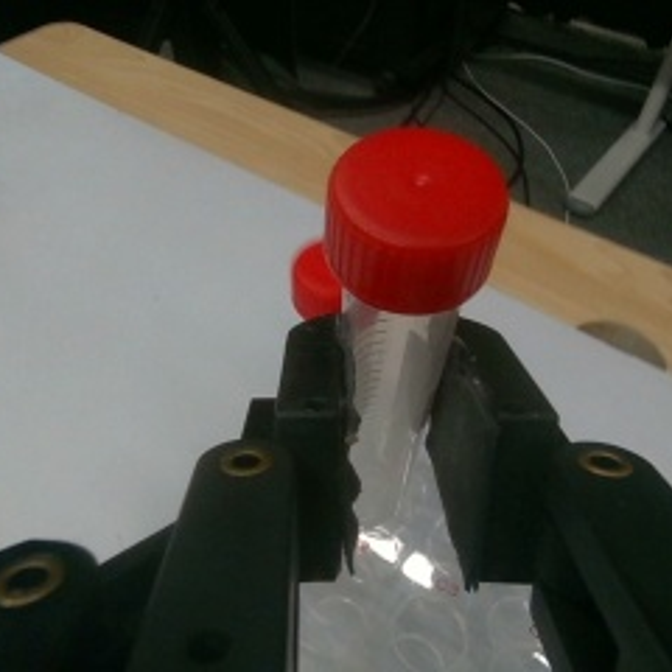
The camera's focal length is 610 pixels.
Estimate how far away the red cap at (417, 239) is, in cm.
5.7
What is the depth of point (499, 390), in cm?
7.6
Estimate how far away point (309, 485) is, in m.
0.08
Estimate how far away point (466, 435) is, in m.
0.08
